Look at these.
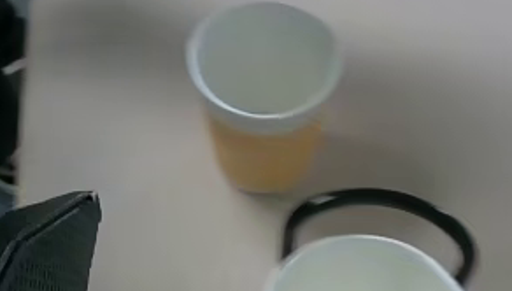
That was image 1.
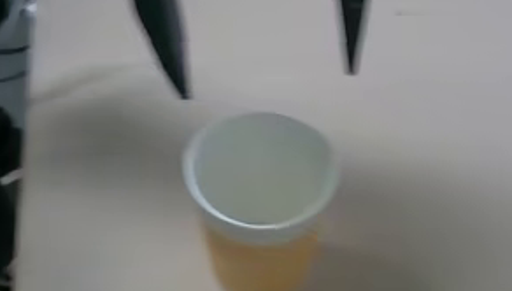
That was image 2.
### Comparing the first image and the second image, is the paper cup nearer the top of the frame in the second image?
No

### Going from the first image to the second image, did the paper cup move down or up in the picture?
Down

